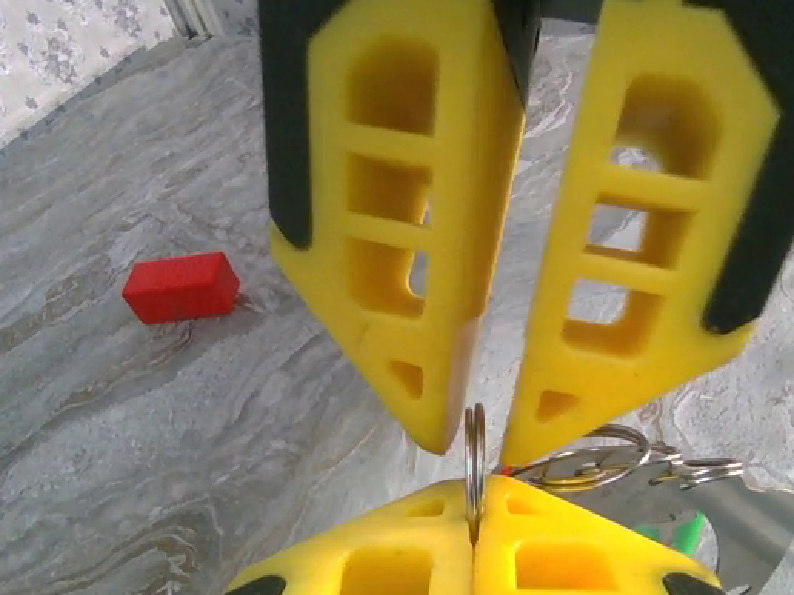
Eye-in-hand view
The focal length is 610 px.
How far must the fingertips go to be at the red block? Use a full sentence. The red block lies roughly 32.7 cm from the fingertips.
